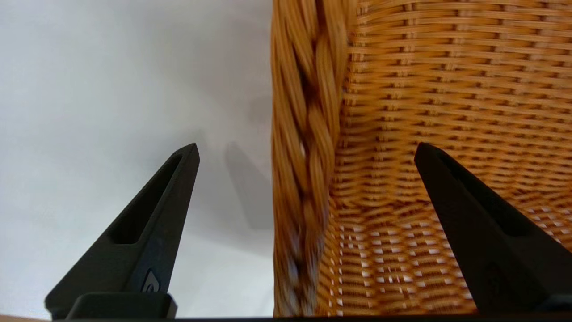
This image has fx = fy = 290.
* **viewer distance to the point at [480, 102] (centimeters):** 16.5
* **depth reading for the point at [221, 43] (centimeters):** 13.2
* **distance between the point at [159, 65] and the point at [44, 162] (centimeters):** 8.1
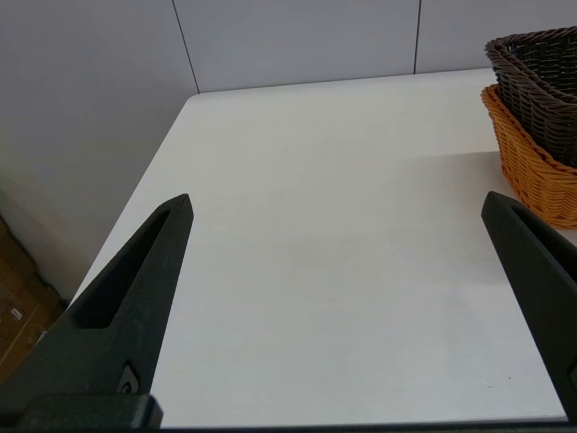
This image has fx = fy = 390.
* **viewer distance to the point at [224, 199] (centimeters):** 46.9
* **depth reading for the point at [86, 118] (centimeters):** 77.1
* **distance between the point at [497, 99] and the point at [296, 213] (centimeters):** 24.6
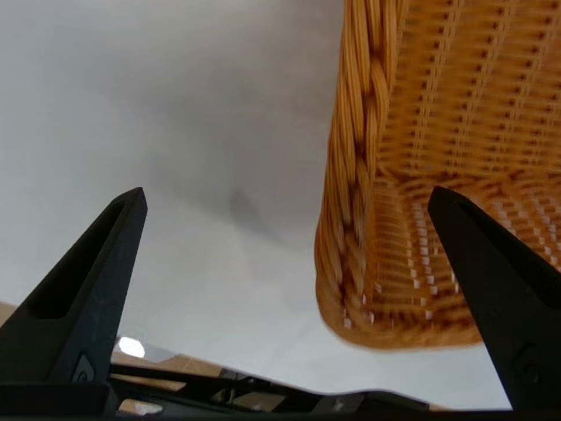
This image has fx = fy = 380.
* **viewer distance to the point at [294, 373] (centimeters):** 28.5
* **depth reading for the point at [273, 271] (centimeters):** 23.5
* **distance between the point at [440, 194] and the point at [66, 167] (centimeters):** 17.2
